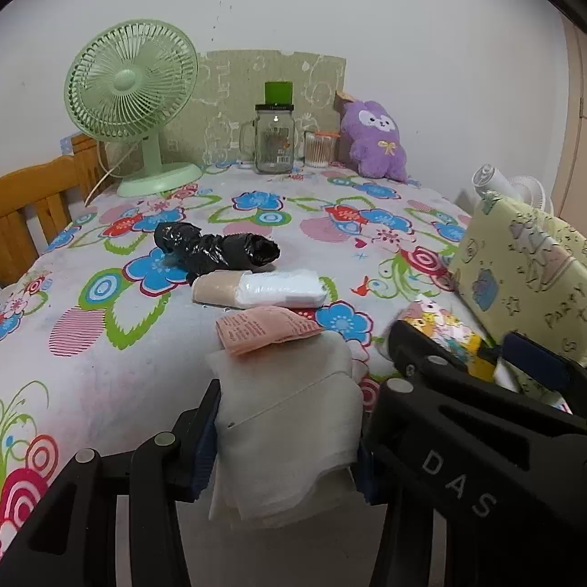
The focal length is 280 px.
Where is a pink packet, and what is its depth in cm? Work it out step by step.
Location: (258, 327)
Edges: (219, 337), (301, 317)
Apparent span = sqrt((301 - 219)^2 + (337 - 317)^2) = 84 px
True span: about 3.7 cm
Distance = focal length * true span / apparent span = 280 * 3.7 / 84 = 12.3 cm
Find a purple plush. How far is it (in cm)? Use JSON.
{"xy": [378, 153], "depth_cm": 48.0}
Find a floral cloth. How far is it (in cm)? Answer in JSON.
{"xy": [92, 355], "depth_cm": 16.5}
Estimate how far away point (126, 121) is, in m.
0.299
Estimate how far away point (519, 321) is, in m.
0.146
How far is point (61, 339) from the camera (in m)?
0.173
